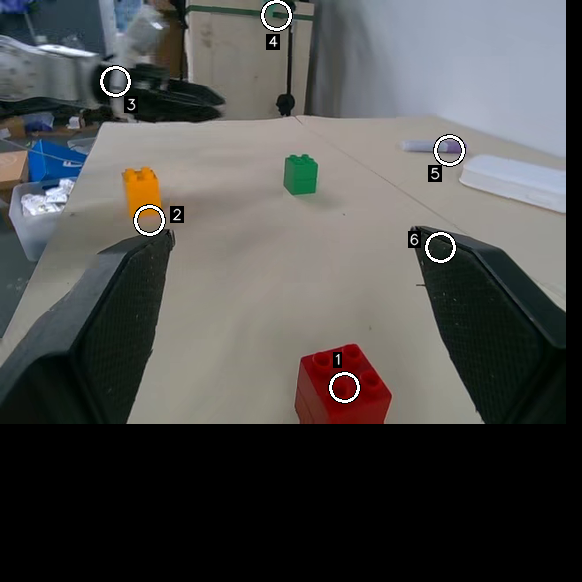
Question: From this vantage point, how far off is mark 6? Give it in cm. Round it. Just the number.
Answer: 9

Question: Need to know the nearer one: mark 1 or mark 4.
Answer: mark 1

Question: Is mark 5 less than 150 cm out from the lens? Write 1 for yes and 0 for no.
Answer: 1

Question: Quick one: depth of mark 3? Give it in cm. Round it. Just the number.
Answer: 34

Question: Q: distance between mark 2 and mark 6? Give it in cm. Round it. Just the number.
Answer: 31

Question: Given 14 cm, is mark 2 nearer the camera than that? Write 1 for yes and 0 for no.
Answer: 0

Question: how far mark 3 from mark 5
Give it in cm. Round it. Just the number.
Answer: 53

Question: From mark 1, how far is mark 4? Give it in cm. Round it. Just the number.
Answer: 124

